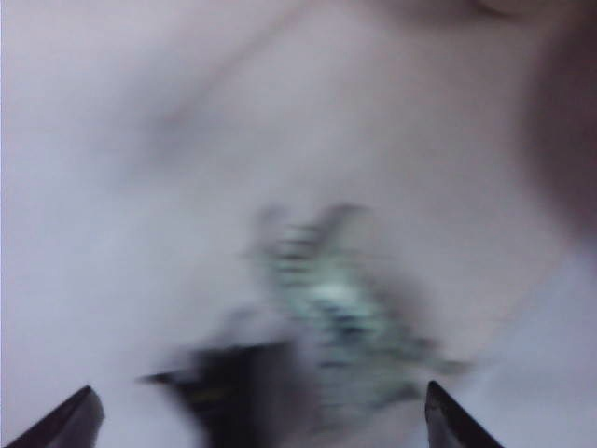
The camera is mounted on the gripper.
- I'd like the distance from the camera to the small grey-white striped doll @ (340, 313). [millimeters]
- About 124 millimeters.
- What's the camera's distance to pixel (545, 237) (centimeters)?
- About 12.2 centimeters.
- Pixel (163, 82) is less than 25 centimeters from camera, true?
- Yes.
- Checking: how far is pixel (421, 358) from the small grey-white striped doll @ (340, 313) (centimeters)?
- About 2.6 centimeters.
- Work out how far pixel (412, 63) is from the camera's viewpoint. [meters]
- About 0.129 meters.
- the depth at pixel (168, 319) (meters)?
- About 0.129 meters.
